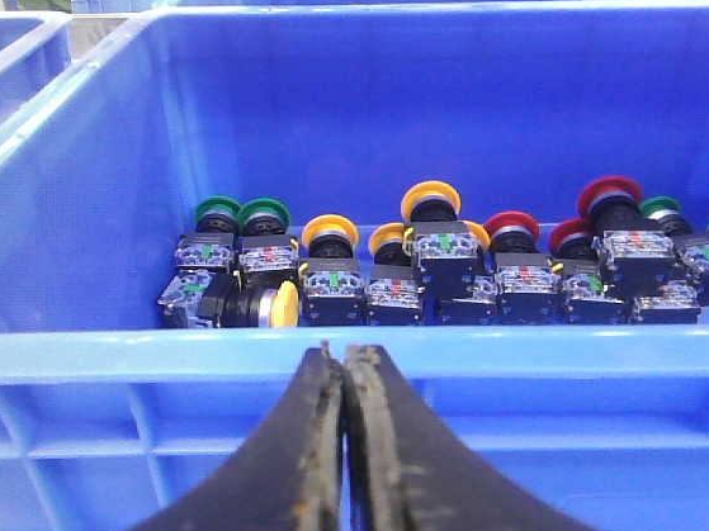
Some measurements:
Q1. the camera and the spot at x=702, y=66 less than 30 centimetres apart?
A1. No

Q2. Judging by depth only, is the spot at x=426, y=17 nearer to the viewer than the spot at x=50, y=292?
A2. No

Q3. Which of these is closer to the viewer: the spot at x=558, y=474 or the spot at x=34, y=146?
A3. The spot at x=558, y=474

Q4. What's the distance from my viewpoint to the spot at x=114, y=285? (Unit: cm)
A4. 30.8 centimetres

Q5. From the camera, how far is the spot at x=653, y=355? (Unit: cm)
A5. 14.6 centimetres

